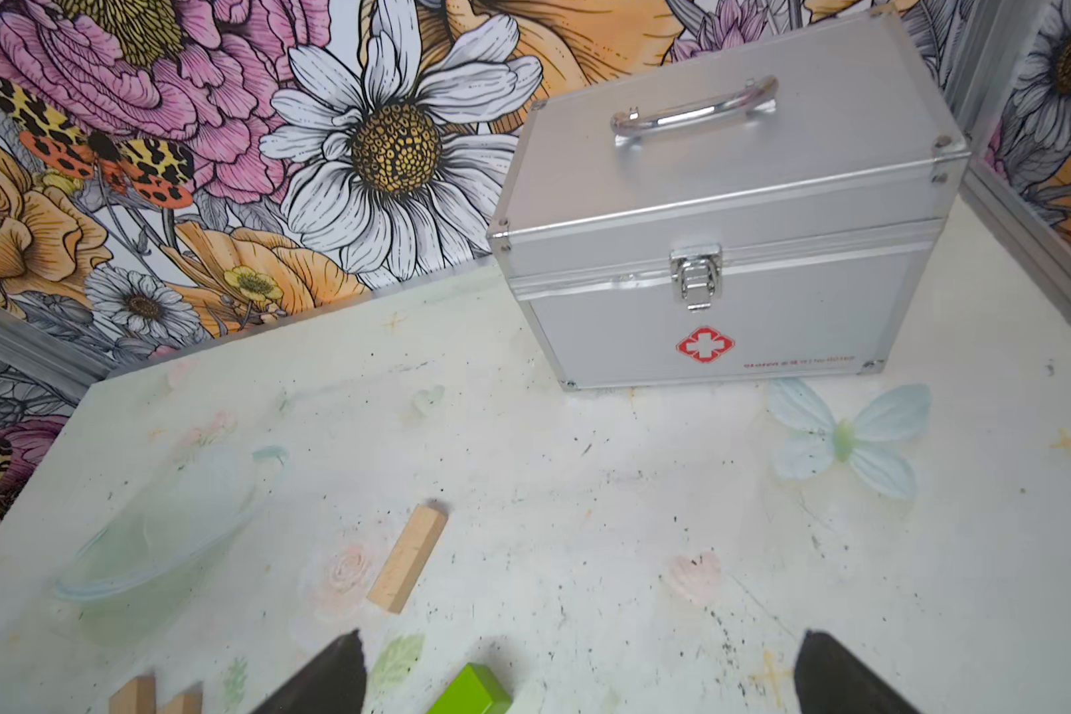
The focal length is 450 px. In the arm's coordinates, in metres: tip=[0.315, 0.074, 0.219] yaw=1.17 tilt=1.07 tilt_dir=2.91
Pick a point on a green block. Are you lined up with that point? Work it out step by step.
Green block: pixel (471, 705)
Where the gripper would land if lowered vertically: (679, 693)
Gap right in the picture ~ -0.121 m
Gap up in the picture ~ -0.004 m
Picture right, in the arm's axes = (cos(yaw), sin(yaw)) = (cos(1.17), sin(1.17)) = (0.390, 0.921)
Picture up, in the arm's axes = (-sin(yaw), cos(yaw)) = (-0.921, 0.390)
Move = gap right * picture right + gap up * picture up = -0.121 * (0.390, 0.921) + (-0.004) * (-0.921, 0.390) = (-0.044, -0.113) m
Goal = tip + move = (0.315, 0.074) + (-0.044, -0.113) = (0.271, -0.039) m
Length of the move = sqrt((-0.044)**2 + (-0.113)**2) = 0.121 m
Lined up (within 0.02 m)? 0.121 >= 0.02, so no
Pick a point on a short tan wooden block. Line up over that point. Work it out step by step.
Short tan wooden block: pixel (401, 572)
Where the gripper would land if lowered vertically: (679, 693)
Gap right in the picture ~ -0.201 m
Gap up in the picture ~ 0.077 m
Picture right, in the arm's axes = (cos(yaw), sin(yaw)) = (cos(1.17), sin(1.17)) = (0.390, 0.921)
Picture up, in the arm's axes = (-sin(yaw), cos(yaw)) = (-0.921, 0.390)
Move = gap right * picture right + gap up * picture up = -0.201 * (0.390, 0.921) + 0.077 * (-0.921, 0.390) = (-0.149, -0.155) m
Goal = tip + move = (0.315, 0.074) + (-0.149, -0.155) = (0.166, -0.081) m
Length of the move = sqrt((-0.149)**2 + (-0.155)**2) = 0.215 m
Lined up already (within 0.02 m)? 0.215 >= 0.02, so no
